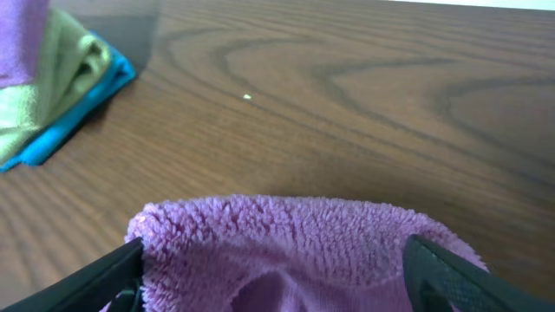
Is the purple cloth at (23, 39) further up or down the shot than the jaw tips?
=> Up
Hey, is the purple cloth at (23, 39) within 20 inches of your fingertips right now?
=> Yes
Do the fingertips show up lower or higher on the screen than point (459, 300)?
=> Higher
